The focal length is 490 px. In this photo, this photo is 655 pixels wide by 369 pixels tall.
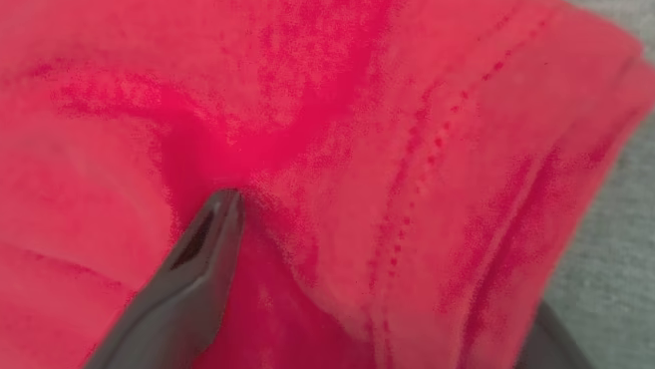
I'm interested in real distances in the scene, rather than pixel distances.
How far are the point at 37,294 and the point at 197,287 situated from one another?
110mm

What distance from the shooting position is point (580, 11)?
0.08 m

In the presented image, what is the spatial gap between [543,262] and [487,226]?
0.01 m

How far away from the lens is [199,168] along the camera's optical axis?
0.12 metres

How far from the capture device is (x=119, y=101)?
4.90 inches

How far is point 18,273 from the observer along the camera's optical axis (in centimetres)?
16.3

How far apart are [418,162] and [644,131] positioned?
0.04 metres

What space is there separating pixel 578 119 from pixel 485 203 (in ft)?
0.07

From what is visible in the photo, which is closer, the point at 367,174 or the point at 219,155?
the point at 367,174

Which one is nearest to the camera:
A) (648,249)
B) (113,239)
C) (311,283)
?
(648,249)

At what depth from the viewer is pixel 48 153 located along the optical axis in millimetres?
138

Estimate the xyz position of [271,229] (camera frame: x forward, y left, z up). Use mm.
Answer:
(112, 13, -10)

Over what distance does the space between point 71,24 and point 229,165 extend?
0.06 m

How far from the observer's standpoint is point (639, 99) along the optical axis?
76mm

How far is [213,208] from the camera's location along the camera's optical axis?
0.10 metres

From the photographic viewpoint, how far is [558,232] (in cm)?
8.3

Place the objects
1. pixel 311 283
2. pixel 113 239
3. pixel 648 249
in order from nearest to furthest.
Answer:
pixel 648 249 < pixel 311 283 < pixel 113 239

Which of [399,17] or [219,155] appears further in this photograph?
[219,155]

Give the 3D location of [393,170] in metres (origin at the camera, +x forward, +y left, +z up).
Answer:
(0.089, -0.012, 0.003)

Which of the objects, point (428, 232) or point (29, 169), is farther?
point (29, 169)

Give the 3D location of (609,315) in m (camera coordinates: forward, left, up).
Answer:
(0.087, -0.049, -0.023)

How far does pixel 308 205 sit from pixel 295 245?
10 mm

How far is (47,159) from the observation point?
0.459 feet
